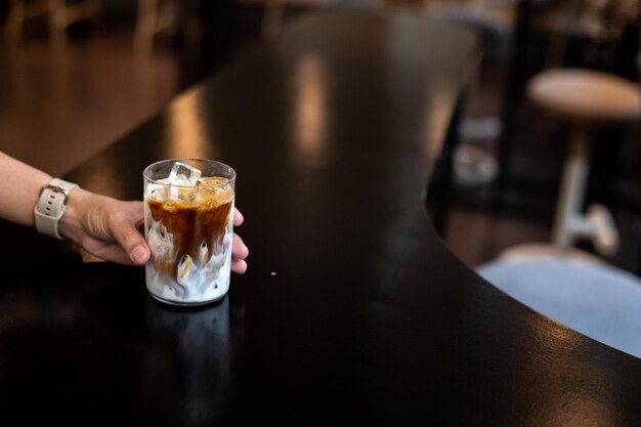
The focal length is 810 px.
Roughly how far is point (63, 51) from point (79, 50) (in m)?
0.14

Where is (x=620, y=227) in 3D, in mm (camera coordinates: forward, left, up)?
(3807, -1411, -68)

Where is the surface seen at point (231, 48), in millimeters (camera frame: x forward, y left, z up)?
(5945, 652, 1213)

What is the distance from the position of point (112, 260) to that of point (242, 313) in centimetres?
21

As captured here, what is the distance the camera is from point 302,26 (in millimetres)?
2842

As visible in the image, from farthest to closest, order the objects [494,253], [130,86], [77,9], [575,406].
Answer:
[77,9], [130,86], [494,253], [575,406]

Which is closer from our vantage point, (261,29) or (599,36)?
(599,36)

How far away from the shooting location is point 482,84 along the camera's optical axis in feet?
19.7

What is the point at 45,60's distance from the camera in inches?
226

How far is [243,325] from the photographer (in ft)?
3.11

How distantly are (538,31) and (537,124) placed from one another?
561 millimetres

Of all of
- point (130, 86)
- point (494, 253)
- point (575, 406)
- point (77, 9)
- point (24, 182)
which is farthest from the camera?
point (77, 9)

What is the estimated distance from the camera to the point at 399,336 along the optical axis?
954 millimetres

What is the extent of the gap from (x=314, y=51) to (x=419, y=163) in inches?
39.7

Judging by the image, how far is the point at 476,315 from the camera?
3.33ft

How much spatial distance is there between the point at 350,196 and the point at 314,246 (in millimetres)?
238

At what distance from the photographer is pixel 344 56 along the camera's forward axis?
97.0 inches

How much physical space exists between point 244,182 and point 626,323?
0.74 m

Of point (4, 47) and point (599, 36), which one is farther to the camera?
point (4, 47)

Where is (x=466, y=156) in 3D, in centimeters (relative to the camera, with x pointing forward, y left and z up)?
(450, -81, 32)

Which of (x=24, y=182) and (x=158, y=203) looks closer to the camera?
(x=158, y=203)

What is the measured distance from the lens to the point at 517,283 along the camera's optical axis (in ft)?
5.35

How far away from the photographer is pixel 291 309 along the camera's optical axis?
99cm
